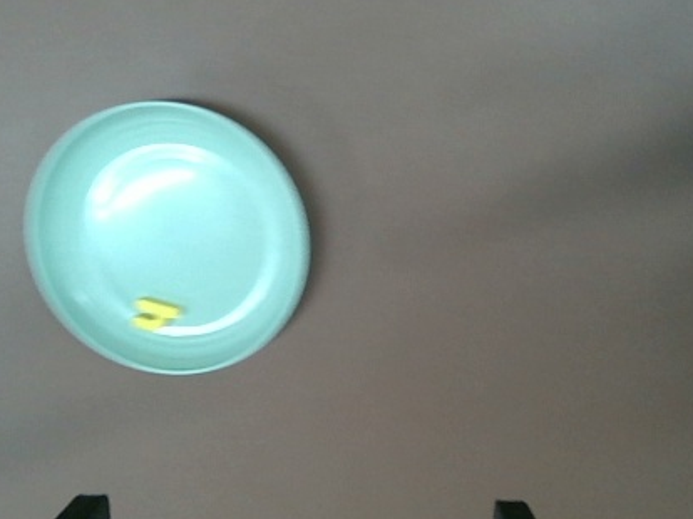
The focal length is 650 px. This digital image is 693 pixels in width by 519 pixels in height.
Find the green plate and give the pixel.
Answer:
(191, 179)

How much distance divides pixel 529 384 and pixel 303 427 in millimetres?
186

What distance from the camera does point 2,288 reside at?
19.78 inches

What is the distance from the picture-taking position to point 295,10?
450 millimetres

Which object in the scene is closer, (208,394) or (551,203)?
(551,203)

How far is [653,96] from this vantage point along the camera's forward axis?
460mm

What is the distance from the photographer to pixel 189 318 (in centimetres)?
49.9

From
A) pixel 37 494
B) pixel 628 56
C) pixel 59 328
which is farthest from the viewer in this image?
pixel 37 494

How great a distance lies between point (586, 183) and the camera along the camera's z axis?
0.475 meters

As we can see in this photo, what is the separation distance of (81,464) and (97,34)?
344mm

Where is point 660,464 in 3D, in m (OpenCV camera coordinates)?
(0.261, 0.171, 0.530)

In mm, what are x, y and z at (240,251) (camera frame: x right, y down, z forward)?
(-79, -5, 486)

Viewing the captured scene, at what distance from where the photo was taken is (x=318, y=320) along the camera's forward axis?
0.504 metres

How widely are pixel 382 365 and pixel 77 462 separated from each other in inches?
10.70

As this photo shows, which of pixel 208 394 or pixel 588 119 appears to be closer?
pixel 588 119

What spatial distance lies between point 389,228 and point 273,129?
11.0cm

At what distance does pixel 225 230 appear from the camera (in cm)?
48.3

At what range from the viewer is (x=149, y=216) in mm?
482
